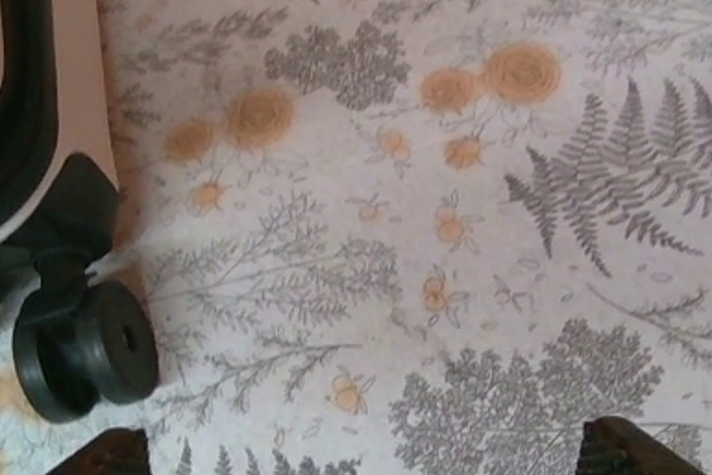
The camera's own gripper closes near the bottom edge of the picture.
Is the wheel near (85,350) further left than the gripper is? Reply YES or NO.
YES
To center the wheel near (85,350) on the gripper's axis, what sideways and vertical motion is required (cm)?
11.4cm left, 11.5cm down
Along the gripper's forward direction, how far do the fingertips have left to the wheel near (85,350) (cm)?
about 17.4cm
